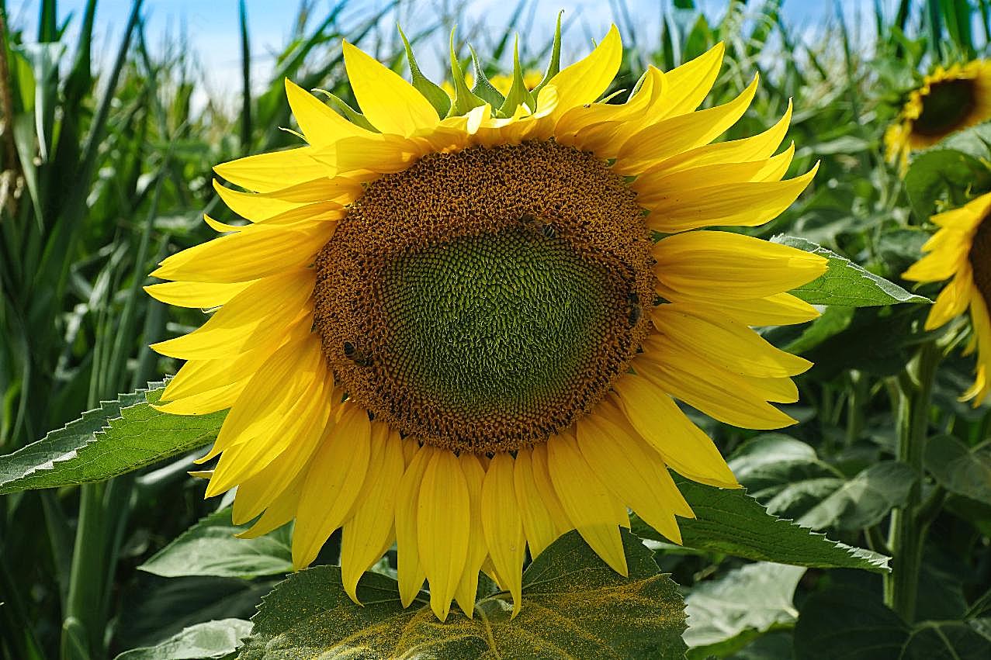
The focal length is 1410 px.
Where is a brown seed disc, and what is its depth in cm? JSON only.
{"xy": [486, 292], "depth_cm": 57.7}
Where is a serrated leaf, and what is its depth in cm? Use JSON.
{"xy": [755, 533], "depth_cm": 57.6}
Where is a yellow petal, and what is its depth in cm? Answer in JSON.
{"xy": [249, 253], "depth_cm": 55.6}
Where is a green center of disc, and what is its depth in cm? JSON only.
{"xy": [493, 321], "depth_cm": 58.0}
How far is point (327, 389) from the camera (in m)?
0.608
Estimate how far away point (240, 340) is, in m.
0.572
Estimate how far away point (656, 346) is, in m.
0.611
